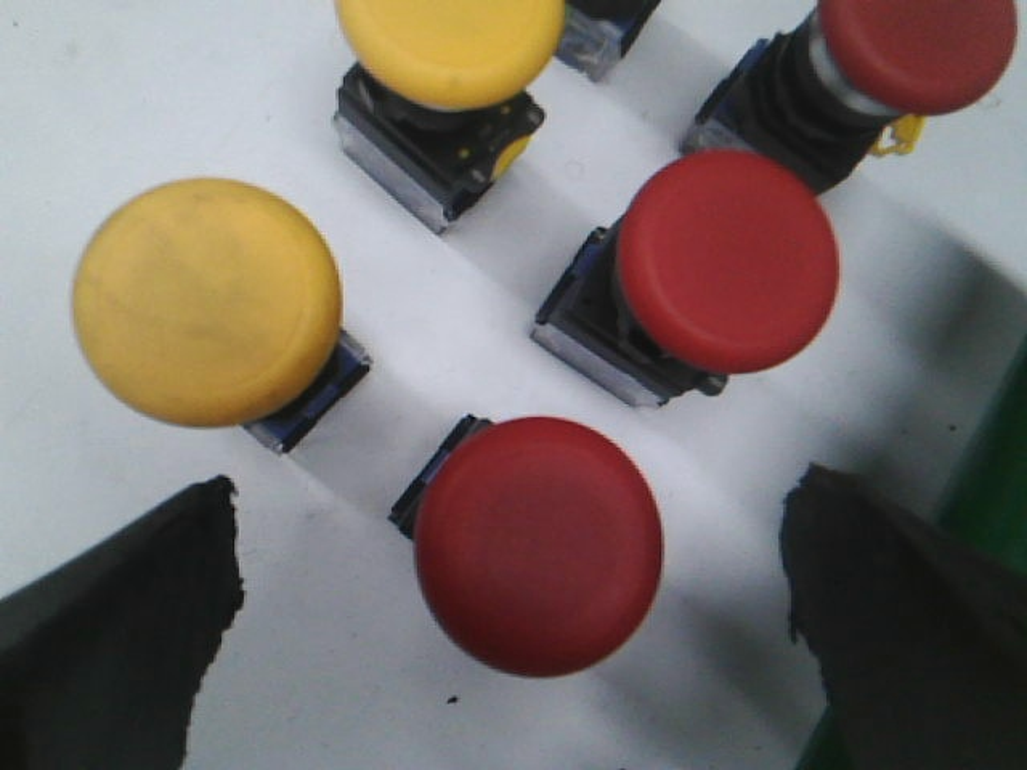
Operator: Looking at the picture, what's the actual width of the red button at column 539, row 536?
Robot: ~38 millimetres
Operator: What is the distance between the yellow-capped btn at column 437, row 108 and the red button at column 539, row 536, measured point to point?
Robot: ~72 millimetres
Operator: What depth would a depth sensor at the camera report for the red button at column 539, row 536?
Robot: ~118 millimetres
